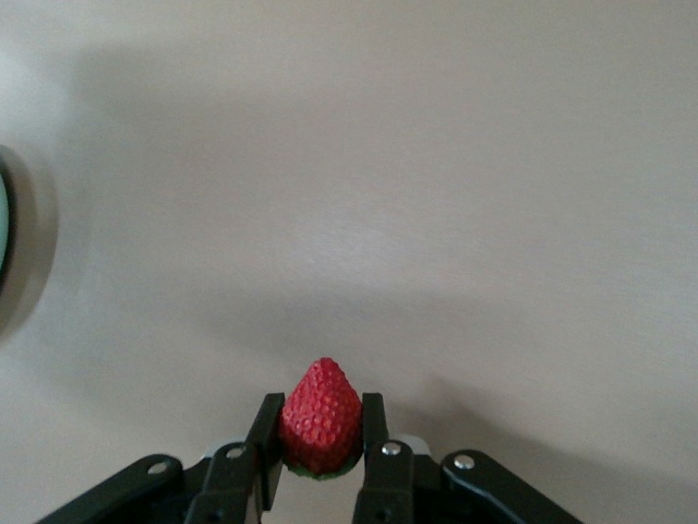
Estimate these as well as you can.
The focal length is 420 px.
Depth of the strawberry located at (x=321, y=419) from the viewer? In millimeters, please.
Roughly 135 mm
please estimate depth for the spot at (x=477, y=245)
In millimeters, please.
Roughly 191 mm
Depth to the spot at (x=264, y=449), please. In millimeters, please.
Roughly 124 mm
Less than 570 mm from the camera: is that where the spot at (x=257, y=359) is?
Yes
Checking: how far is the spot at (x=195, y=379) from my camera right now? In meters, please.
Roughly 0.25 m
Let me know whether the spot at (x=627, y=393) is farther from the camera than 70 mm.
Yes
